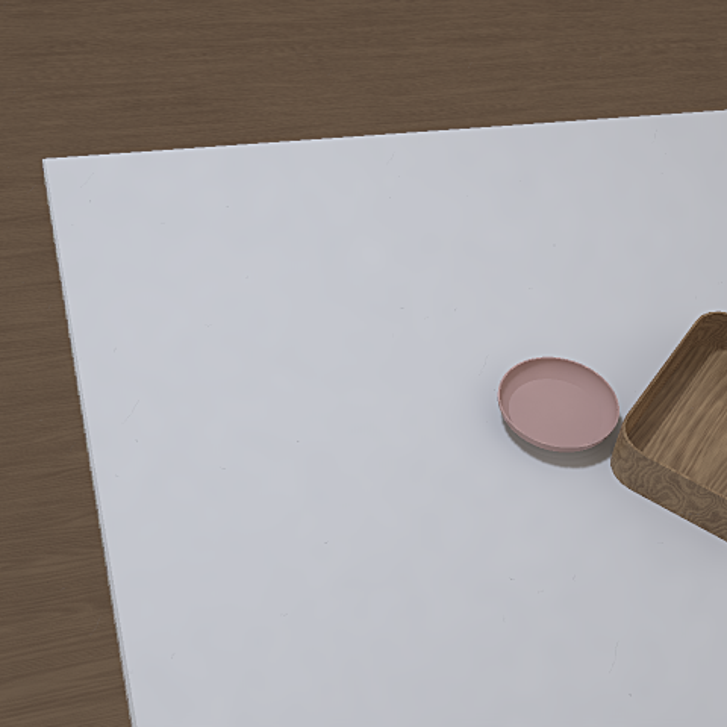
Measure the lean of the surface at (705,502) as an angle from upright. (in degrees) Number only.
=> 0
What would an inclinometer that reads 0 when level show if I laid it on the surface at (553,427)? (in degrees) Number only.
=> 0
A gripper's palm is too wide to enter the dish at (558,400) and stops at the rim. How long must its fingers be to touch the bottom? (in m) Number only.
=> 0.013
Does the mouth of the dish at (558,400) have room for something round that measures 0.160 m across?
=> No
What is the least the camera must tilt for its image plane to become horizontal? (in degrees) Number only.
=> 45
